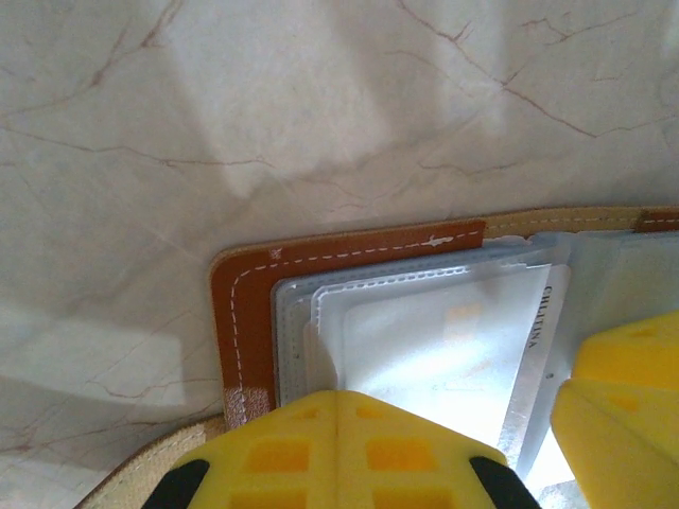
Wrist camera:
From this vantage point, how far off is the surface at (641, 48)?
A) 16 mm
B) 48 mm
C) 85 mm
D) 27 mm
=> C) 85 mm
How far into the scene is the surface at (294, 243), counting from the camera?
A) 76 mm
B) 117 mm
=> A) 76 mm
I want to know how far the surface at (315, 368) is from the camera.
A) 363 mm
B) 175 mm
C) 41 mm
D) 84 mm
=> D) 84 mm
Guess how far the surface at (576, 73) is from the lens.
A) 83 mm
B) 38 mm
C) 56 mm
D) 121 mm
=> A) 83 mm
